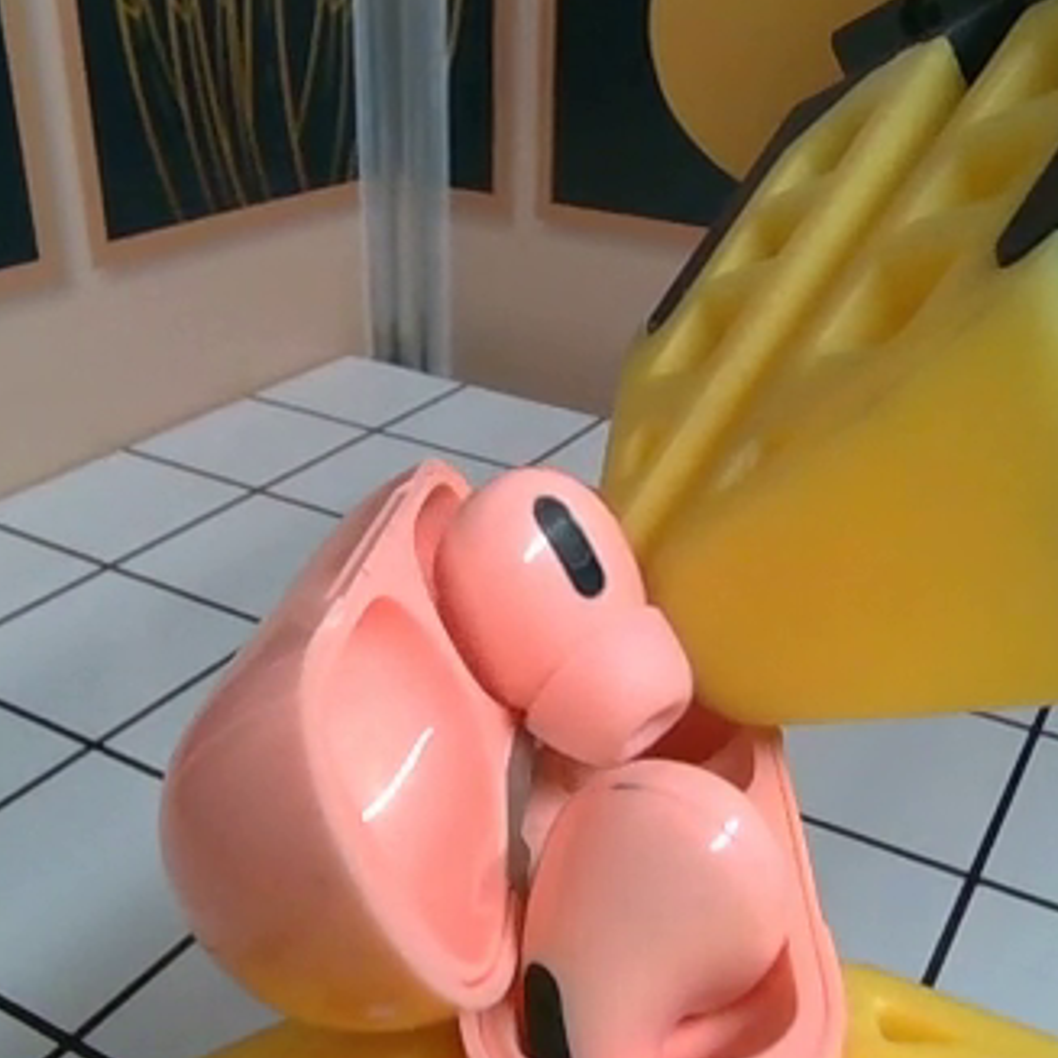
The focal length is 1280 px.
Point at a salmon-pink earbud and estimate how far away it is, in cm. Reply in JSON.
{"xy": [661, 901], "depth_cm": 7.2}
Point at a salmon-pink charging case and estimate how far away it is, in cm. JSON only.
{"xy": [338, 781], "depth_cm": 6.7}
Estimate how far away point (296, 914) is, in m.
0.067
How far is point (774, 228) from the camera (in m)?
0.125
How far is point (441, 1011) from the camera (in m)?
0.070
